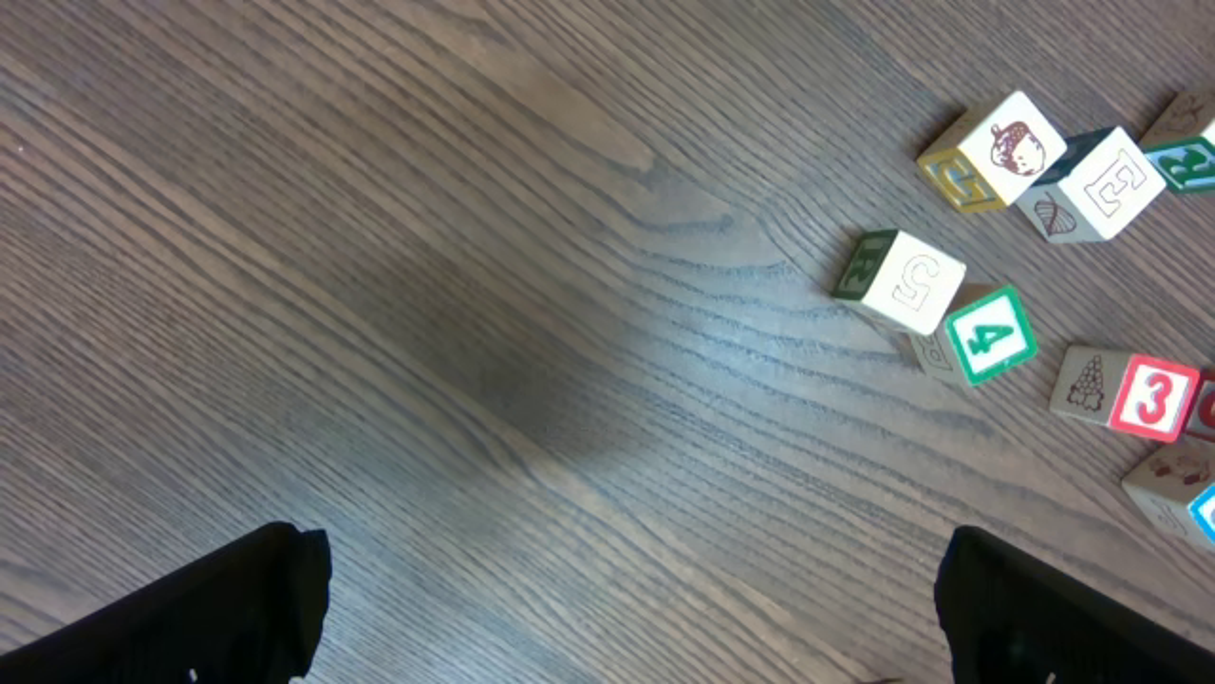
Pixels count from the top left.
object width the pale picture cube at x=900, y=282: 4 centimetres.
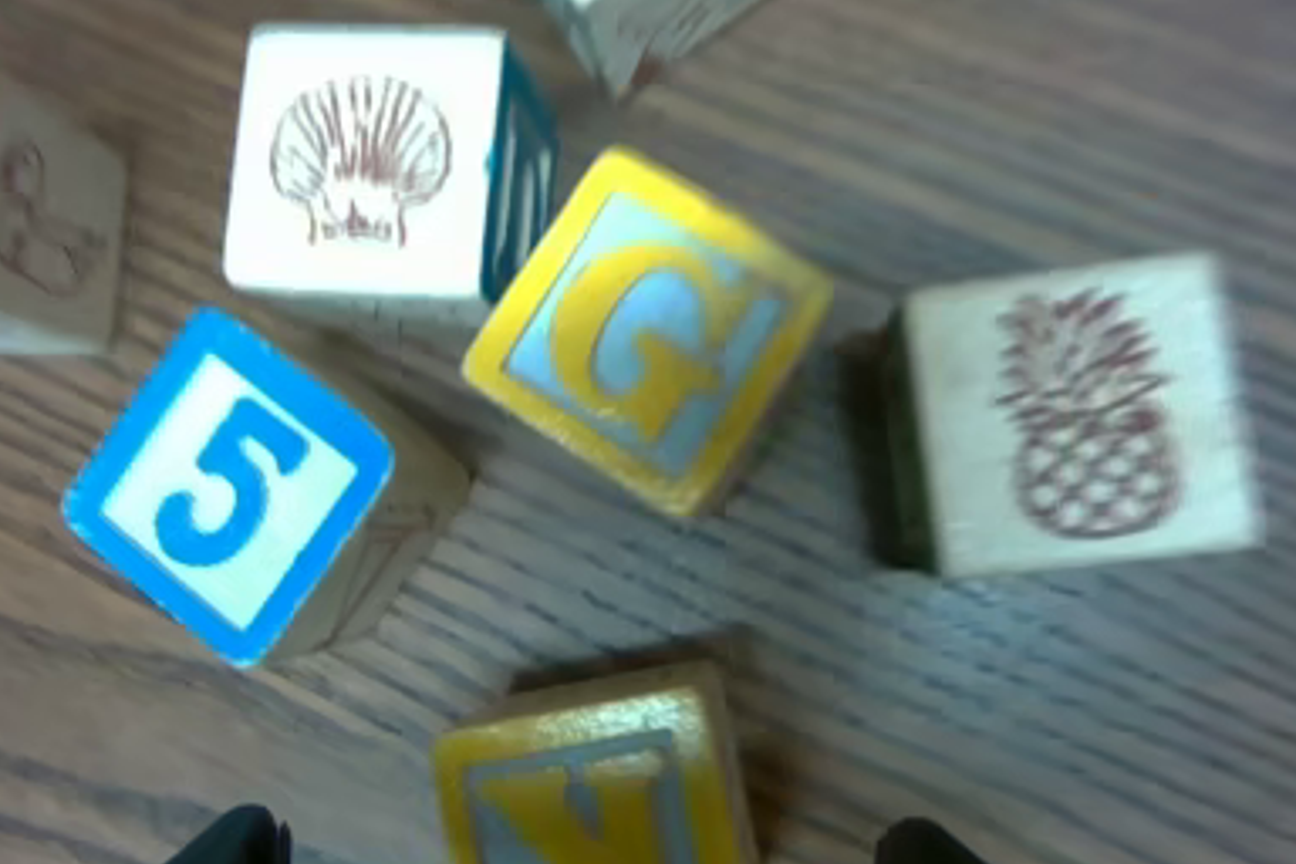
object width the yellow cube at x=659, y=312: 3 centimetres.
